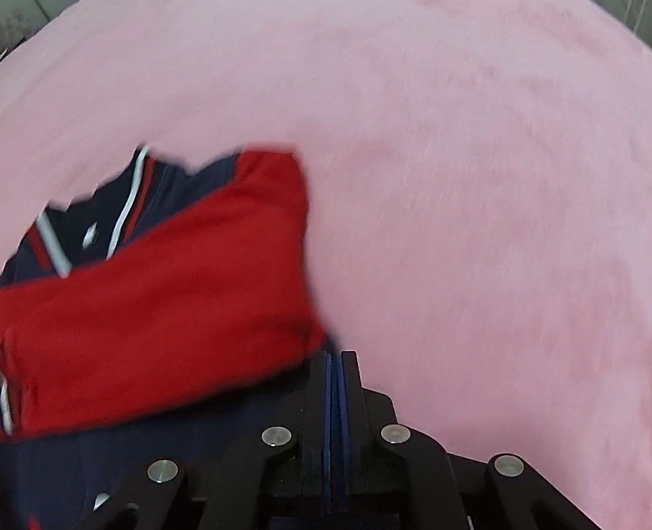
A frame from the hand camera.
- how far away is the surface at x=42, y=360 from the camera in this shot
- The camera is 17.5 centimeters from the surface at x=42, y=360.
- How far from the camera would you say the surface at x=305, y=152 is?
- 22.6 centimeters or so.
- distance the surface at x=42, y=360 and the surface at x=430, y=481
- About 23.1 centimeters apart.
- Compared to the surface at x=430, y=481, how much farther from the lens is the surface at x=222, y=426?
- by 10.1 centimeters
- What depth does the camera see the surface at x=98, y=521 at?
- Approximately 4.9 centimeters.
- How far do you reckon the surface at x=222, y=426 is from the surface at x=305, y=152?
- It comes to 16.8 centimeters.
